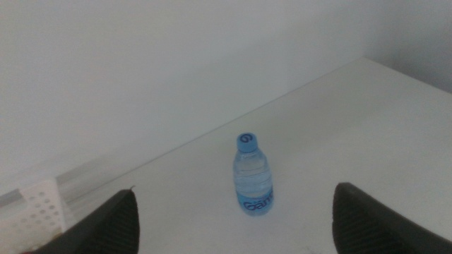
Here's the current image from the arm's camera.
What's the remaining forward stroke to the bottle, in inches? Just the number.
13.0
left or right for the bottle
right
